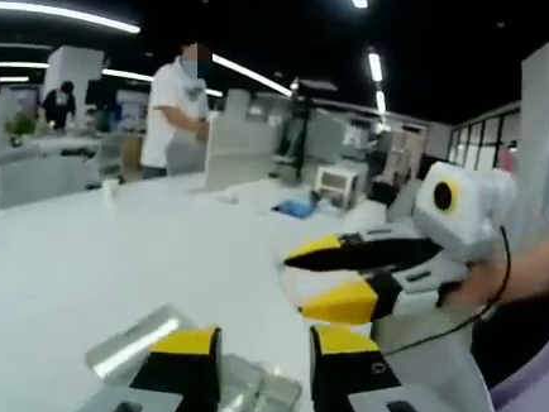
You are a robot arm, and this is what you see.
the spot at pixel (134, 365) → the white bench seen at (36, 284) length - 13.7 inches
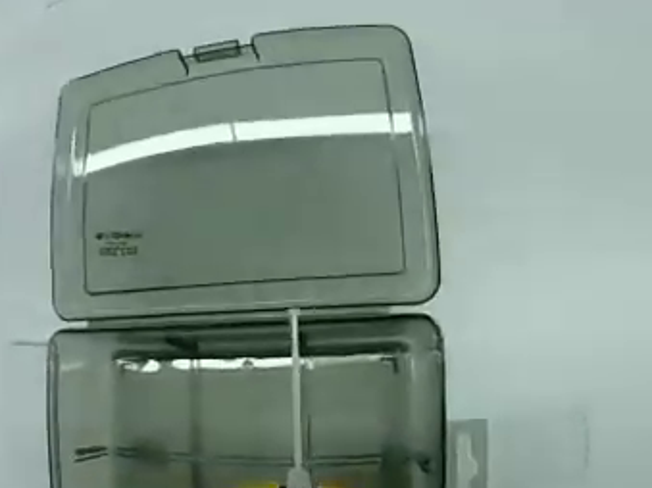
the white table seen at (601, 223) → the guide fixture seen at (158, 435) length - 10.6 inches
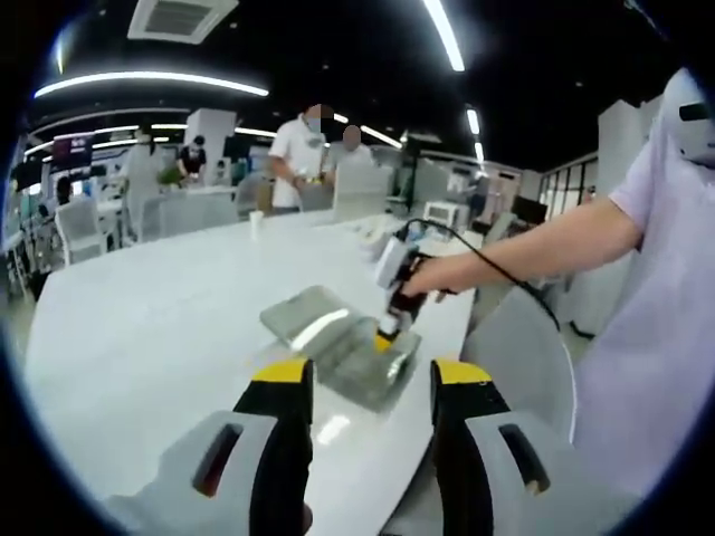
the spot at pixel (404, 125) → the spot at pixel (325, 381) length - 224.0 inches
